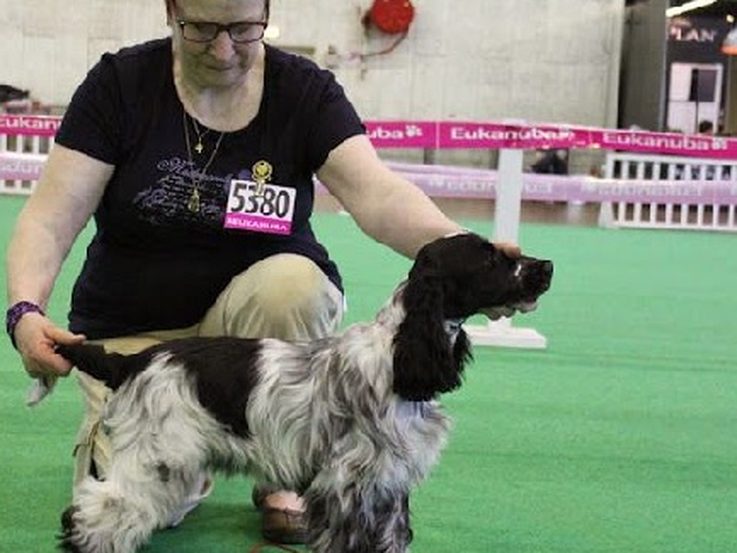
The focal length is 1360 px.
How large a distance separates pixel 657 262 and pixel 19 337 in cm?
858

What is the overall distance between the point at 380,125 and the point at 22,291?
17.6 feet

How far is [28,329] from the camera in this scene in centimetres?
250

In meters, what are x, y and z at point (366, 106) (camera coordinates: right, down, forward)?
(-0.03, -2.67, 21.35)

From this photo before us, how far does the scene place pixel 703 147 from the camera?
26.1 feet

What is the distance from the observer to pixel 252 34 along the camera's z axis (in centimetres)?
270

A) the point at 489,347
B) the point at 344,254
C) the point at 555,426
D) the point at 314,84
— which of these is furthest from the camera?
the point at 344,254

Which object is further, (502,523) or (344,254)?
(344,254)

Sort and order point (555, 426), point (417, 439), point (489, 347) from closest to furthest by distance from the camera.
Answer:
1. point (417, 439)
2. point (555, 426)
3. point (489, 347)

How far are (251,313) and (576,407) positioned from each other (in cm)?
195

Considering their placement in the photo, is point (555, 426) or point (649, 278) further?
point (649, 278)

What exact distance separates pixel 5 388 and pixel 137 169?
1.80 meters

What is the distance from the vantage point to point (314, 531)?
248 centimetres

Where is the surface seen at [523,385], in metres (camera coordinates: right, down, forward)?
(0.56, 0.39, 4.90)

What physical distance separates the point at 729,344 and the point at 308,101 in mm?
3792

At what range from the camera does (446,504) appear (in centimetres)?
322

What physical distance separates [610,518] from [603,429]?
1.04m

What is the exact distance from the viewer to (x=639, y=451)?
388cm

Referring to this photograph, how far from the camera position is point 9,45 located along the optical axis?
2084cm

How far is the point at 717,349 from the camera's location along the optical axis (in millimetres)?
6043

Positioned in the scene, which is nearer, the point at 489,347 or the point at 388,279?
the point at 489,347

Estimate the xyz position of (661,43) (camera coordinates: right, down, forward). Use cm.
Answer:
(502, -400, 2350)

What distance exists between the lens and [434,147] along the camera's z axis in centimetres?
743
